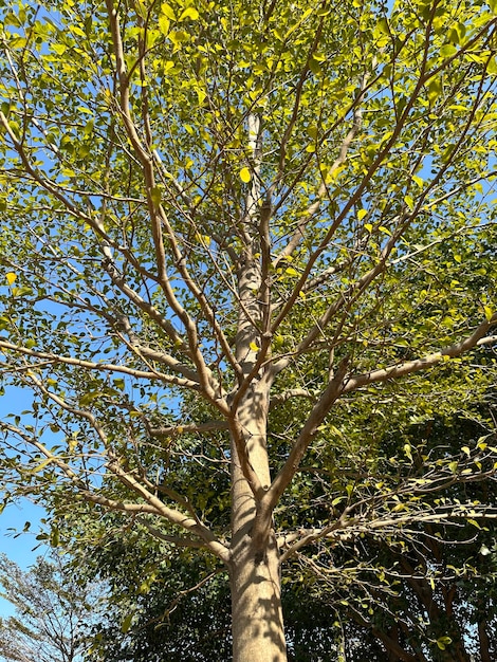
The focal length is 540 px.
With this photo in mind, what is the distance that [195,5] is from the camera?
9.05 feet

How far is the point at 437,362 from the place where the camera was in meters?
3.53

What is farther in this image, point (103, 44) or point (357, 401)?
point (357, 401)

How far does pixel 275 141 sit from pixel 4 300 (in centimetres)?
283

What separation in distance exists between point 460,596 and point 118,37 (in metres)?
9.23

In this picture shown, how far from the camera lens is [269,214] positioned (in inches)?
132

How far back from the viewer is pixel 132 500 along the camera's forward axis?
5418 millimetres

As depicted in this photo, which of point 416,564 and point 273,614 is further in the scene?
point 416,564

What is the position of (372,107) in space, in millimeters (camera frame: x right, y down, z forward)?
(1081, -1946, 4723)

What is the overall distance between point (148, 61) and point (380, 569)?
14.4ft

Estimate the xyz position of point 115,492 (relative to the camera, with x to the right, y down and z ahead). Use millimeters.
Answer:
(-1286, 1562, 5258)

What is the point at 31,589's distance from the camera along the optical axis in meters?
14.7

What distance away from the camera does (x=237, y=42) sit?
2.64m

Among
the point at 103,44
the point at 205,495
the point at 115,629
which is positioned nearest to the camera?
the point at 103,44

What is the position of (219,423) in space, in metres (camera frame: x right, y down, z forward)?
(-0.23, 0.73, 4.31)

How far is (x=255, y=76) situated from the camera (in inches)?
151

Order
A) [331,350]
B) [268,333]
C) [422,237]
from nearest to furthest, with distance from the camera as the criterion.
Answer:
1. [268,333]
2. [331,350]
3. [422,237]

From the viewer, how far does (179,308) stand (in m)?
3.18

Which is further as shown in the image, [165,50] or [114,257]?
[114,257]

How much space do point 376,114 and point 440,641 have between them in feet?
14.7

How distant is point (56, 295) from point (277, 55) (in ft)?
9.72

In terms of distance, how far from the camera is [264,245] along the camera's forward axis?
9.98 ft

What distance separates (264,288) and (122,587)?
9.10m
